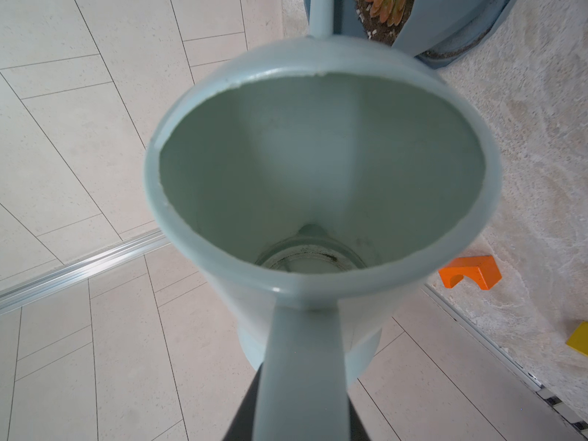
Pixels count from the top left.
1. What's the camera depth reading for the spot at pixel (246, 31)?
[A] 1010mm
[B] 504mm
[C] 714mm
B
2. Camera distance of the spot at pixel (24, 337)?
[A] 154mm
[B] 463mm
[C] 267mm
[D] 89mm
B
3. how far away is the spot at pixel (21, 142) from the camera in this shot
[A] 407mm
[B] 834mm
A
